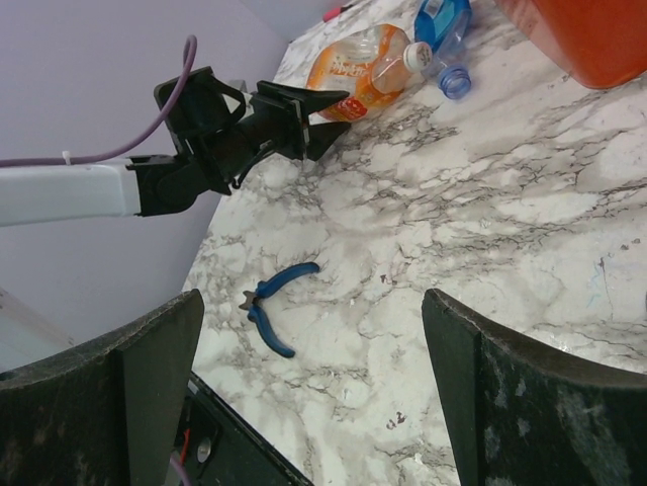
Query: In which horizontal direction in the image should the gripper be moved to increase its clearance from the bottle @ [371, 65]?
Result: Left.
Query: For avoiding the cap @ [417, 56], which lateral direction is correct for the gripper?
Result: Left.
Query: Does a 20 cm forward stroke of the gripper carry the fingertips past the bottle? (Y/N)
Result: N.
